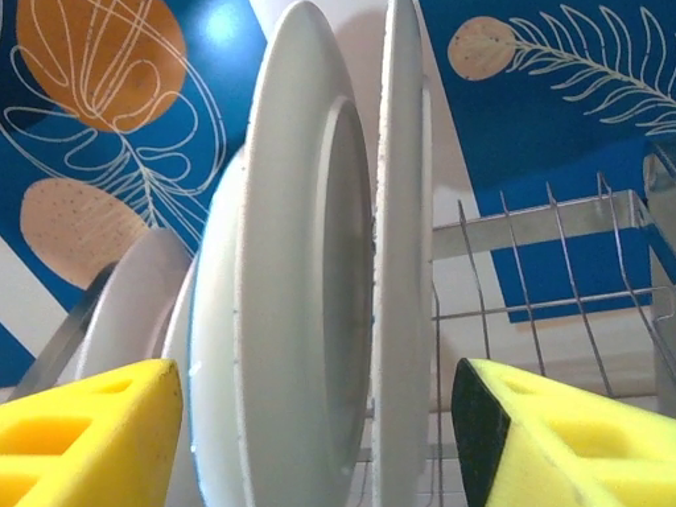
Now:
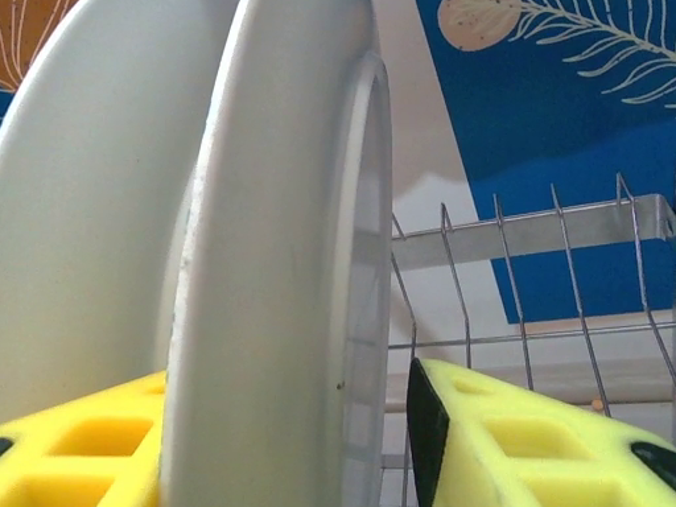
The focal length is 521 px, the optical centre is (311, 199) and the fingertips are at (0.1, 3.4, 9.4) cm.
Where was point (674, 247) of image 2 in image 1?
[646, 234]
